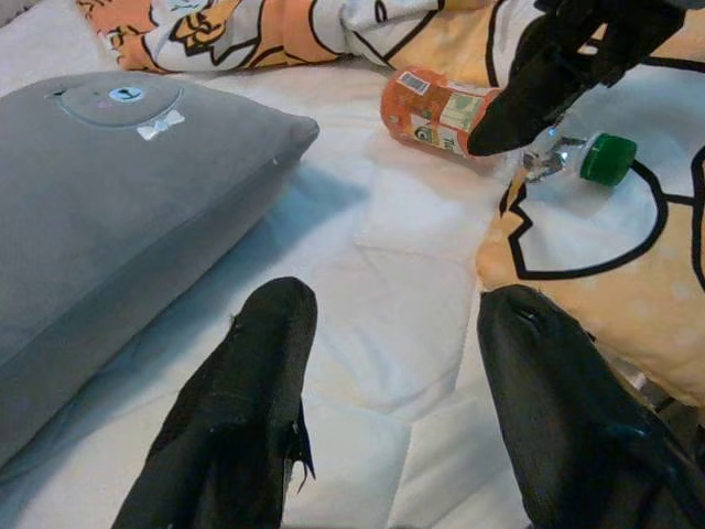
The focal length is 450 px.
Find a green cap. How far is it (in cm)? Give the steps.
Location: (608, 160)
Edge pixels: (588, 150), (628, 169)
Apparent size = √((628 - 588)² + (169 - 150)²) = 44 px
Real size ≈ 2.7 cm
Depth = focal length · real size / apparent size = 450 · 2.7 / 44 = 27.6 cm
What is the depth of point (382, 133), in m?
0.408
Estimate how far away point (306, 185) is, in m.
0.390
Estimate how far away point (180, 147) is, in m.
0.270
